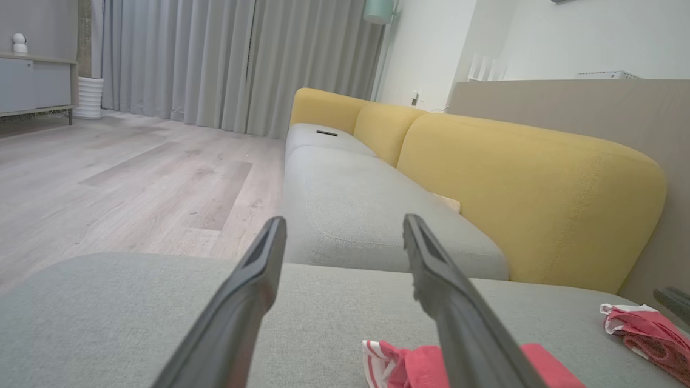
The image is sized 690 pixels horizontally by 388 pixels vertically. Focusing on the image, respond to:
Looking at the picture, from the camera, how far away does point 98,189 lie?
136.4 centimetres

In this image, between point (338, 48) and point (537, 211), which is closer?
point (537, 211)

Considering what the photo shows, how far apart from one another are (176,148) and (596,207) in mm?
2589

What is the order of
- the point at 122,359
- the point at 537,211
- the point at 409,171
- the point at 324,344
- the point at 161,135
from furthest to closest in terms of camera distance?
the point at 161,135
the point at 409,171
the point at 537,211
the point at 324,344
the point at 122,359

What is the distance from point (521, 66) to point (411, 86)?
3.167 ft

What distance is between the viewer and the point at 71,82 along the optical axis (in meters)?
2.228

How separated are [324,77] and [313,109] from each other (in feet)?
3.159

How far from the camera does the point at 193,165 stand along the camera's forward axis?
2042 mm

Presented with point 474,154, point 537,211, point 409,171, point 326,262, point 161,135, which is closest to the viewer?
point 326,262

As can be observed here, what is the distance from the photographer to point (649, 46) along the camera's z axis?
1075 millimetres

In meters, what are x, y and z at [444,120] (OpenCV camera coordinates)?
(0.474, -0.349, 1.422)

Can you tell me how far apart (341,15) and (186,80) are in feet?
6.405

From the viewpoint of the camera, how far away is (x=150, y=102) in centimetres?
337.1

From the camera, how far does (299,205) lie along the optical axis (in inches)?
34.47

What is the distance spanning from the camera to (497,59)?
74.94 inches

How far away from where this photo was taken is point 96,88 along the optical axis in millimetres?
2595

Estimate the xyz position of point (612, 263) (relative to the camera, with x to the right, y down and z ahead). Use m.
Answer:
(0.695, 0.181, 0.749)

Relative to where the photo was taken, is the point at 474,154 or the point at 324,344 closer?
the point at 324,344

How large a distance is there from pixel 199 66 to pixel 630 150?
12.420 feet

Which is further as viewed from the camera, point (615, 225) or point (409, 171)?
point (409, 171)

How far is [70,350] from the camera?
0.805ft

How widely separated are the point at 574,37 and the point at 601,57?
21.2 centimetres

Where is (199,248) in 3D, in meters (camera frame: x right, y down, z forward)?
(-0.542, 0.206, 1.094)
